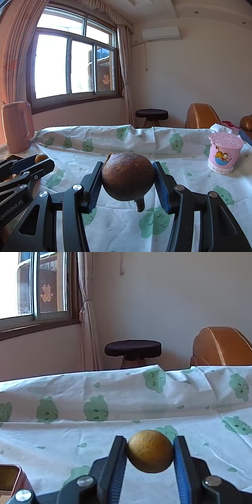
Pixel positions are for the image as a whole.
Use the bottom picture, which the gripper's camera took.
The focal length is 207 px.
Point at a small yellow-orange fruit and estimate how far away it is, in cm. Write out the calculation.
Pixel: (150, 451)
Endpoints: (150, 429), (150, 473)
Apparent size = 473 − 429 = 44 px
Real size ≈ 2.5 cm
Distance = focal length × real size ÷ apparent size = 207 × 2.5 ÷ 44 = 11.8 cm
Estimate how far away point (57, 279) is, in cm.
185.9
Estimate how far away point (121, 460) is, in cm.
10.2
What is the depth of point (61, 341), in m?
1.887
